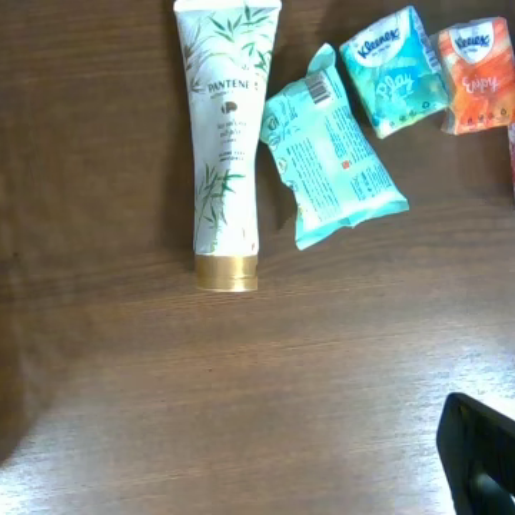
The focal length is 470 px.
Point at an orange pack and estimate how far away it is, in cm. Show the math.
Pixel: (474, 43)
Endpoints: (445, 79), (514, 72)
Apparent size = √((514 - 445)² + (79 - 72)²) = 69 px
Physical size ≈ 4.8 cm
Depth = focal length × physical size / apparent size = 470 × 4.8 / 69 = 32.7 cm
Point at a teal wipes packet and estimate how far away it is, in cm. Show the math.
Pixel: (334, 173)
Endpoints: (299, 81), (353, 226)
Apparent size = √((353 - 299)² + (226 - 81)²) = 155 px
Physical size ≈ 11.0 cm
Depth = focal length × physical size / apparent size = 470 × 11.0 / 155 = 33.4 cm
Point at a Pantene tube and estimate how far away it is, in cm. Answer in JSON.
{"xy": [226, 27], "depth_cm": 32.8}
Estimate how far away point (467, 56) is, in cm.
32.9
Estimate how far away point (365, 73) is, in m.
0.324
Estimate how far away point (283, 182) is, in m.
0.338
